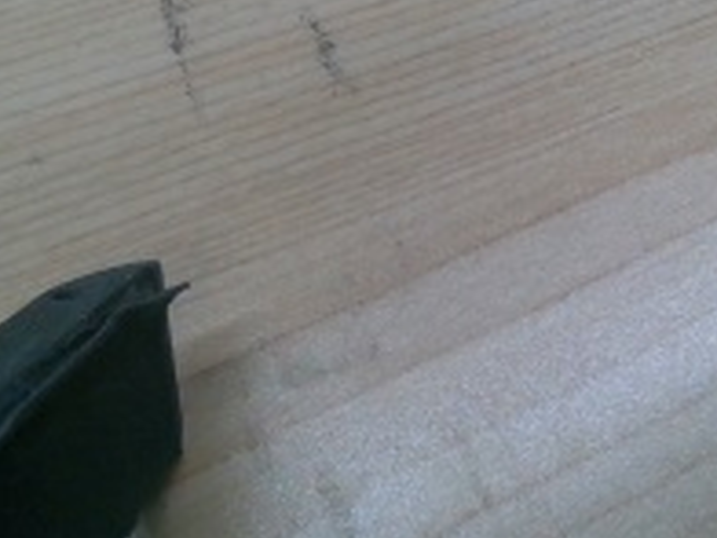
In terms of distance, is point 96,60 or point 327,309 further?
point 96,60

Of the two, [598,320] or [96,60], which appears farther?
[96,60]

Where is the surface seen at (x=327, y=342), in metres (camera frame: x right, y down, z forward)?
(-0.004, 0.009, 0.105)

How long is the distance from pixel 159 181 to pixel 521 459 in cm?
6.4

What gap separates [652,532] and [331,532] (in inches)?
1.48

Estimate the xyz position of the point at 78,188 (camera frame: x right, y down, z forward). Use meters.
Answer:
(-0.039, -0.012, 0.120)

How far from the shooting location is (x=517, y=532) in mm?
92

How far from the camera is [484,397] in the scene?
99mm

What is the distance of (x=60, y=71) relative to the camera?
0.426ft

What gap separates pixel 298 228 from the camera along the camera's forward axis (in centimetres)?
11.3

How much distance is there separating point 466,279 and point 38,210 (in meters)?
0.061

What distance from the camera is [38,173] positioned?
0.122 meters

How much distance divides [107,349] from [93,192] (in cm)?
4.9

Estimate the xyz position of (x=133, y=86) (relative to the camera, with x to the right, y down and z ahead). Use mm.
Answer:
(-34, -28, 127)

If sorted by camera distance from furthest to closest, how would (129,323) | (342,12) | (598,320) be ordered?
(342,12) > (598,320) > (129,323)

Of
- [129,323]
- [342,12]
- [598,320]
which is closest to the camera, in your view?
[129,323]

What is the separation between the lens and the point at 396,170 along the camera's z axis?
115 mm

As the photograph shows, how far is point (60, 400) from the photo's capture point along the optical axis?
0.227 feet

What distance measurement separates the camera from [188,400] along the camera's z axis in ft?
0.342

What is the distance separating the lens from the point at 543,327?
0.333 ft

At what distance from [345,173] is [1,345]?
0.055 m

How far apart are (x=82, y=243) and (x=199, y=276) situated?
1.8 cm

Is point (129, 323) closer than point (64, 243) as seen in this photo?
Yes
